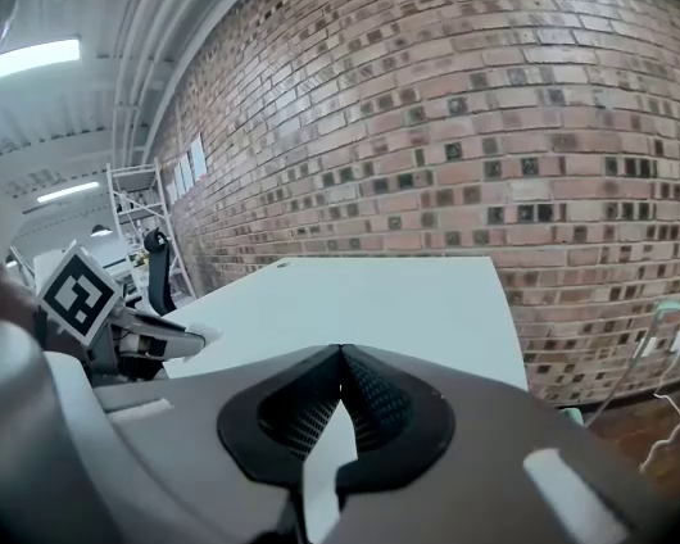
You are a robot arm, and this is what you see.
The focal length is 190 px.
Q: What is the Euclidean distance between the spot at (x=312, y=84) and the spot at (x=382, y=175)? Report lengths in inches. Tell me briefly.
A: Somewhere around 17.2 inches.
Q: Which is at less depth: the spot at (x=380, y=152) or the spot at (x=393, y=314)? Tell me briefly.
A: Going with the spot at (x=393, y=314).
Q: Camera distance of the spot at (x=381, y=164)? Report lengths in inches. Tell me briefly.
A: Looks like 20.4 inches.
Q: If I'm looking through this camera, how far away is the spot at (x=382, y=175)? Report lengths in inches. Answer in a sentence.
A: It's 20.8 inches away.
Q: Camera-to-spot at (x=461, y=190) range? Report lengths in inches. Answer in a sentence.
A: It's 17.2 inches away.
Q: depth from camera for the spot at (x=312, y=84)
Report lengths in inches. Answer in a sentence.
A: Its depth is about 19.6 inches.
